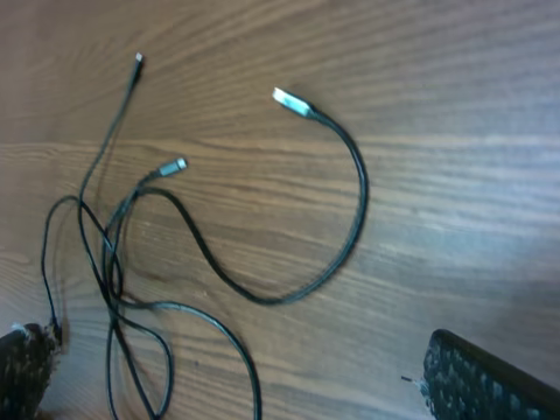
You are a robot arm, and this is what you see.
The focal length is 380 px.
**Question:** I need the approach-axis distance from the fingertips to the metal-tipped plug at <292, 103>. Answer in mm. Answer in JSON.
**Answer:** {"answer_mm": 208}

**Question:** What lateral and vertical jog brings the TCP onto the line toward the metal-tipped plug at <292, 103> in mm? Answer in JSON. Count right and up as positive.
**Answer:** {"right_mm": 33, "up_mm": 27}

